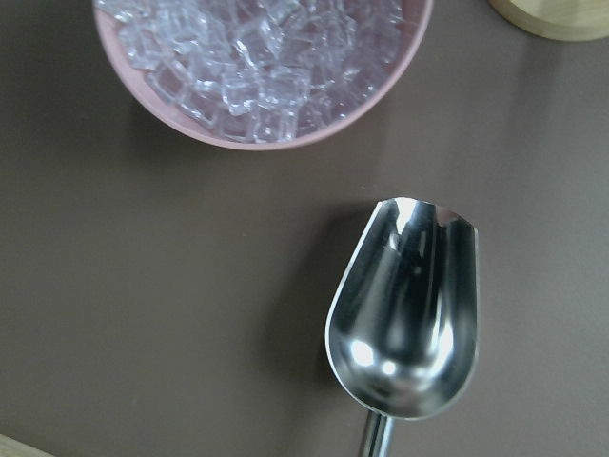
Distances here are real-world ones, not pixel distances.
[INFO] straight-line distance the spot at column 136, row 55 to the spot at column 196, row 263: 157 millimetres
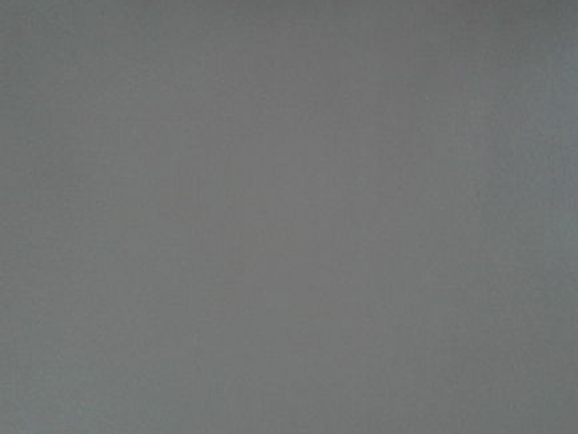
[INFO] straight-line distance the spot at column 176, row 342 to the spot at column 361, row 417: 111 millimetres
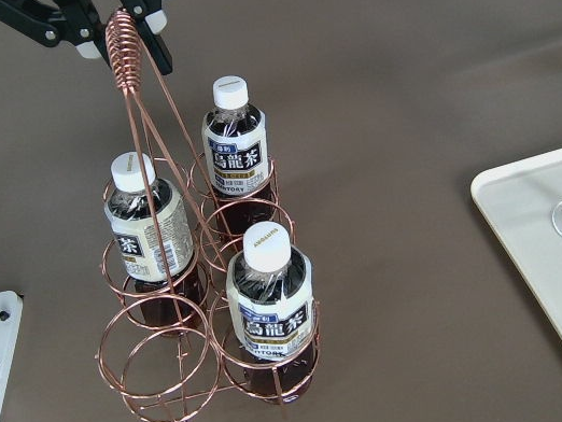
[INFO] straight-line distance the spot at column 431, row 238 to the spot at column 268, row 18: 585 millimetres
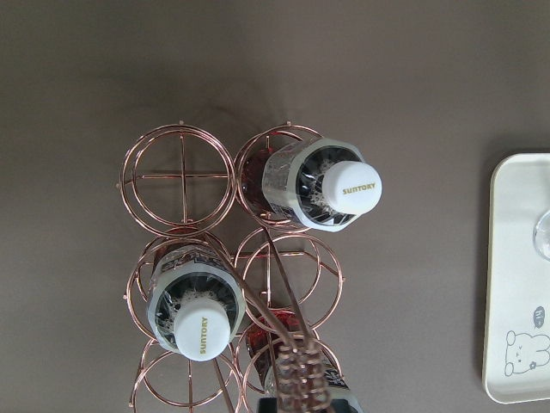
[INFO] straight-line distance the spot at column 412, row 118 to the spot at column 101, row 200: 345 millimetres
